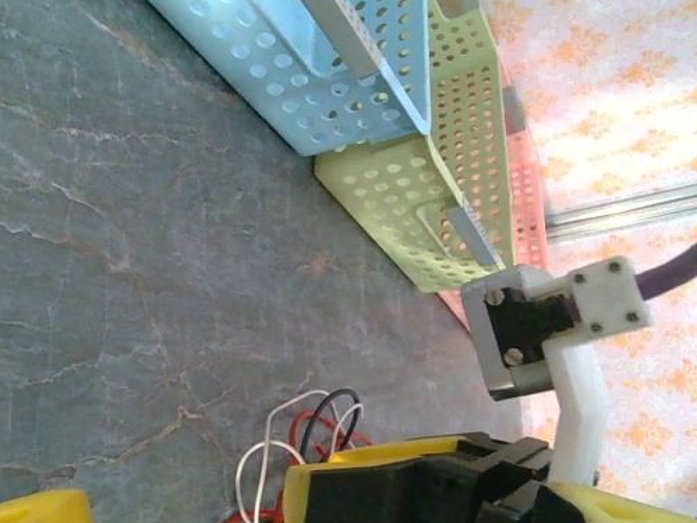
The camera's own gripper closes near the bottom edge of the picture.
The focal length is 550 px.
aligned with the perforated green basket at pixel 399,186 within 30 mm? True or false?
false
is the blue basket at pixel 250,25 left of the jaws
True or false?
true
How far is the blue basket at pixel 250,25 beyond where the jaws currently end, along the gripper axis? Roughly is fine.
213 mm
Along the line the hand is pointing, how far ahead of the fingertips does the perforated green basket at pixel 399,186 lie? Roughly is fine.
284 mm
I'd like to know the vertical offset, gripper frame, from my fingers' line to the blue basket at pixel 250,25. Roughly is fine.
80 mm up
